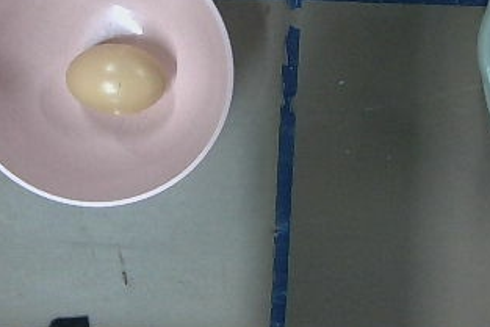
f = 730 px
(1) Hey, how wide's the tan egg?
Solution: The real width of the tan egg is roughly 4.1cm.
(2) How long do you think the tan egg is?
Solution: Measured end to end, the tan egg is approximately 5.8cm.
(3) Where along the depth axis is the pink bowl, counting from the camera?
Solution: Looking through the camera, the pink bowl is about 43.1cm away.
